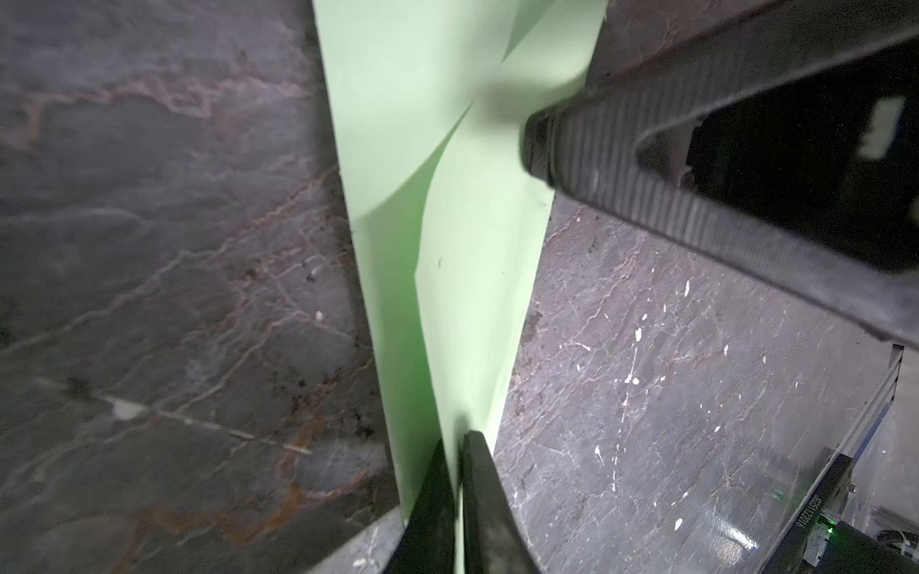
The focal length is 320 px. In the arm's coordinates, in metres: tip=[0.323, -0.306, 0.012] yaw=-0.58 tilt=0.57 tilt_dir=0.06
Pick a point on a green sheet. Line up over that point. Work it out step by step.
Green sheet: at (442, 72)
Going straight down, the gripper lands at: (450, 449)
Gap right in the picture ~ -0.006 m
Gap up in the picture ~ 0.095 m
Picture right, in the arm's axes = (cos(yaw), sin(yaw)) = (cos(-0.58), sin(-0.58)) = (0.836, -0.548)
Picture up, in the arm's axes = (-sin(yaw), cos(yaw)) = (0.548, 0.836)
Move = gap right * picture right + gap up * picture up = -0.006 * (0.836, -0.548) + 0.095 * (0.548, 0.836) = (0.047, 0.083) m
Target = tip + move = (0.323, -0.306) + (0.047, 0.083) = (0.370, -0.223) m
Length of the move = sqrt(0.047**2 + 0.083**2) = 0.095 m
Lined up already (within 0.02 m)? 0.095 >= 0.02, so no
